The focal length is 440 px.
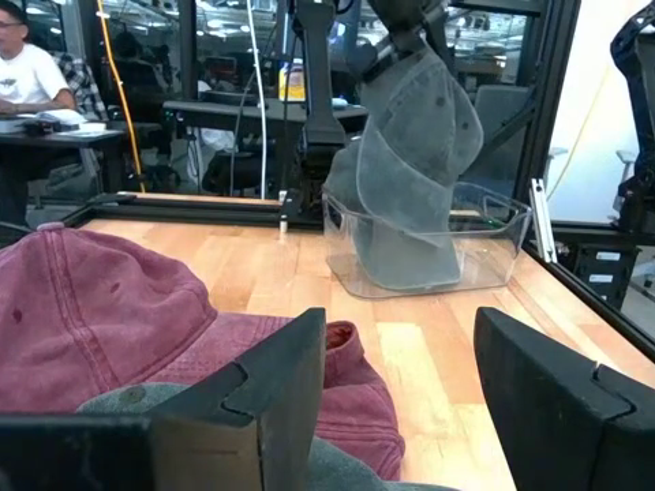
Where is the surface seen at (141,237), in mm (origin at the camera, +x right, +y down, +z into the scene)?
(-277, -11, 685)

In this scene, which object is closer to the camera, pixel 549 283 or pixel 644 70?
pixel 549 283

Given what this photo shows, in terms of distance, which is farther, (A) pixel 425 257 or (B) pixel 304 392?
(A) pixel 425 257

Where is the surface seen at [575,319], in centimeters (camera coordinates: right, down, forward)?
(29.5, 8.9, 50.1)

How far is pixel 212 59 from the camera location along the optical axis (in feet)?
8.784

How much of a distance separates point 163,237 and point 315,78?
349 mm

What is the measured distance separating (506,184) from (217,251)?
50.1 centimetres

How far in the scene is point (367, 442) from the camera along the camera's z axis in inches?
11.39

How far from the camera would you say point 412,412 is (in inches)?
13.62

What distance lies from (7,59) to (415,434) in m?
2.624

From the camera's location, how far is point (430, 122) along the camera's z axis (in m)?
0.518

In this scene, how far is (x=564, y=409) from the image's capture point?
0.064 meters

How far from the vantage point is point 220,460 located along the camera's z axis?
46mm

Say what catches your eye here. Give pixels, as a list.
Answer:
- container (497,224)

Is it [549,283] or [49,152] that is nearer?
[549,283]

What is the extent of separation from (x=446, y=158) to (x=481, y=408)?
0.303 m

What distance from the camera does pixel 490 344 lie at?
0.092 meters

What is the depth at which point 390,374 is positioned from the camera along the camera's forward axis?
0.391 meters
